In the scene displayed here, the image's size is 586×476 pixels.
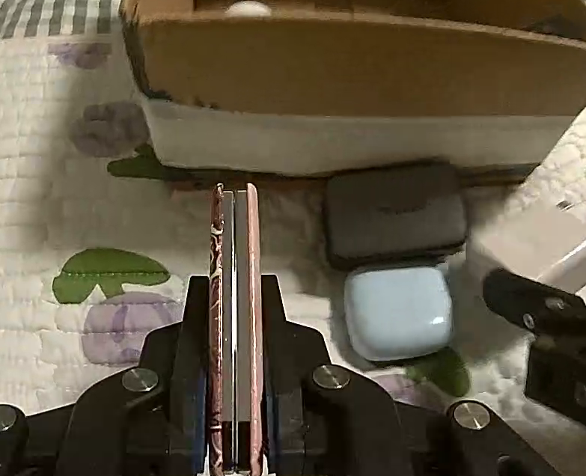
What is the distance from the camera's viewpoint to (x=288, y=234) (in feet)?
0.74

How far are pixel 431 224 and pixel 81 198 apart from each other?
169 mm

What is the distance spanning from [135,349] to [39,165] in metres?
0.12

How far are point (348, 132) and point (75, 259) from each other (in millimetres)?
135

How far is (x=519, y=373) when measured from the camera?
19.1 centimetres

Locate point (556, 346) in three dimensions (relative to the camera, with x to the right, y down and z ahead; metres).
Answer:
(0.080, 0.035, 0.120)

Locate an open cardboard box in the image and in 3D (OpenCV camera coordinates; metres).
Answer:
(367, 66), at (0.028, -0.061, 0.157)

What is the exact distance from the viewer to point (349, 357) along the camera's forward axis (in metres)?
0.20

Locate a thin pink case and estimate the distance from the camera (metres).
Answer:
(233, 260), 0.098 metres

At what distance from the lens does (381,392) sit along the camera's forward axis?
0.266 ft

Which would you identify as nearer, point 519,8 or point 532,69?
point 532,69

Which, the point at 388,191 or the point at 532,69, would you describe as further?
the point at 388,191

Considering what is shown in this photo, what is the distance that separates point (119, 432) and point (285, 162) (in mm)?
151

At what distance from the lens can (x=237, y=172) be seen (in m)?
0.21

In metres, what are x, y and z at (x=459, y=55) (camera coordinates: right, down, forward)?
(0.065, -0.066, 0.155)

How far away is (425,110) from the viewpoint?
18.0 centimetres

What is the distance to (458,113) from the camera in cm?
18.4

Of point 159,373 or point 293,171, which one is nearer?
point 159,373

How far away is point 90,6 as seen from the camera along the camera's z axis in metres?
0.28
